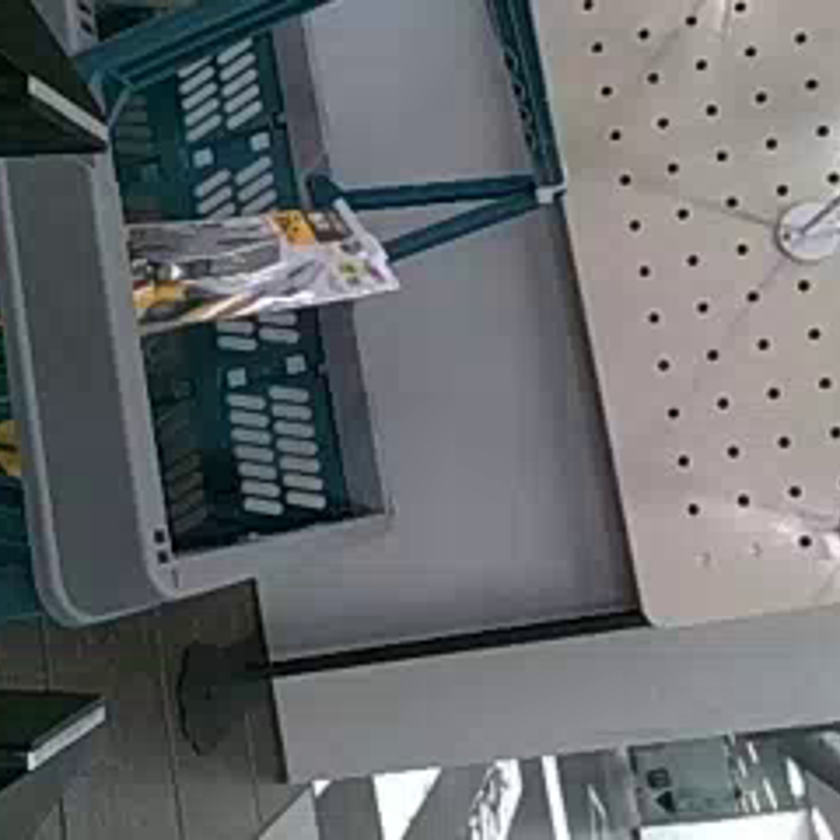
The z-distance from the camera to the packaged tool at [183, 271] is 30.1 cm.
